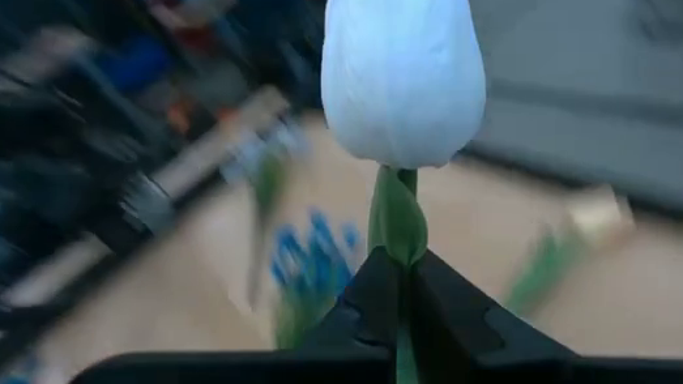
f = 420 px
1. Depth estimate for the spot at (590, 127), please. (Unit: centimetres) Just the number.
168.0
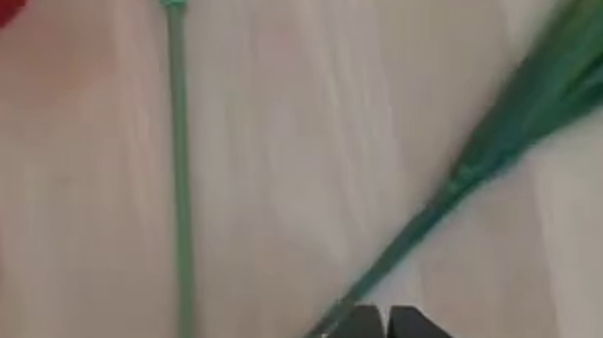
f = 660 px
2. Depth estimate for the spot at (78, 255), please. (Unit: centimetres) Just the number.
21.9
